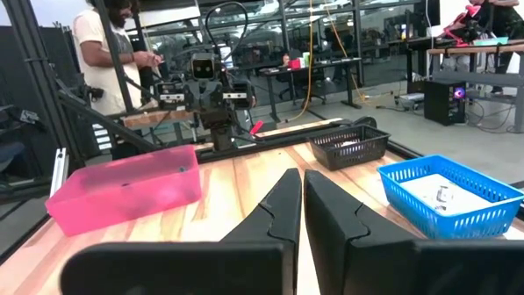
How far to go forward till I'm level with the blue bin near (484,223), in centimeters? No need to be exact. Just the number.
18
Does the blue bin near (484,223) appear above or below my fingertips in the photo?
below
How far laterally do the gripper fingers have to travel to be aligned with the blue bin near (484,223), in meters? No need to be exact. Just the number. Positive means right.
+0.23
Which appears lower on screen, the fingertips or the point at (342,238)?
the point at (342,238)
